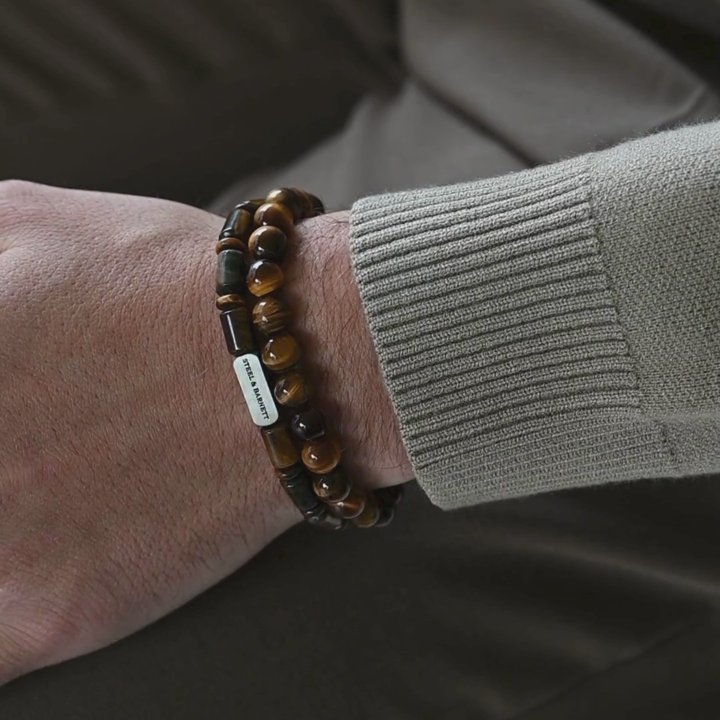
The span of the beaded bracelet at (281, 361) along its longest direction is 7 cm.
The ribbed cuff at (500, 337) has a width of 7 cm.
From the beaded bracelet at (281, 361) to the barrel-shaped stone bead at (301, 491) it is 3 cm.
